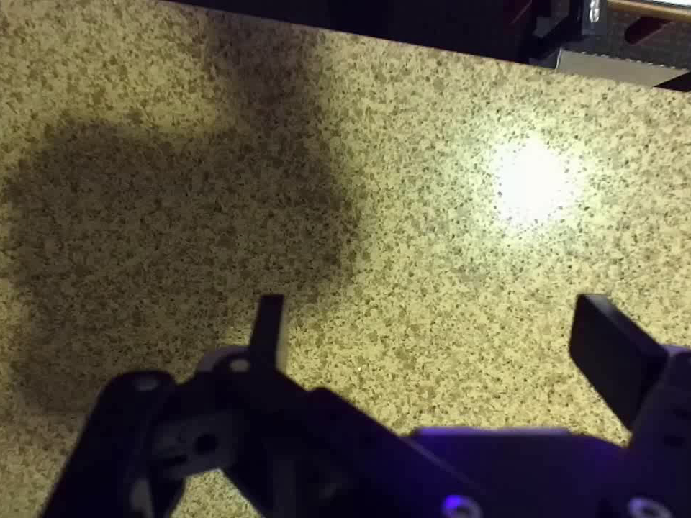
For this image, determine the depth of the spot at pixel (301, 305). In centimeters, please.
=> 43.2 cm
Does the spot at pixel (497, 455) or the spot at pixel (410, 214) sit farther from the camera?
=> the spot at pixel (410, 214)
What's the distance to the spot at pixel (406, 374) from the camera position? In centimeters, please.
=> 43.6 cm
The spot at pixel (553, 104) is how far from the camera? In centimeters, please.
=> 40.2 cm
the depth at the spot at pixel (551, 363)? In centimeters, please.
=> 42.9 cm
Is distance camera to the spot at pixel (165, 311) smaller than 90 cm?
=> yes
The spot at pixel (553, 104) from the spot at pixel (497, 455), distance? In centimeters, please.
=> 36.9 cm
